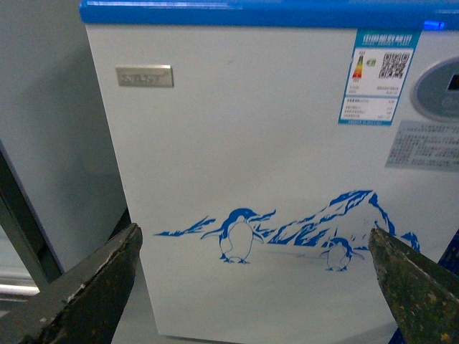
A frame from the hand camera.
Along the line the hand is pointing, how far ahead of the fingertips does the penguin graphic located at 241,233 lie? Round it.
Roughly 28 cm.
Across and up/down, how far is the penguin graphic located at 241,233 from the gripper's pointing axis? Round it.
Right by 1 cm and down by 24 cm.
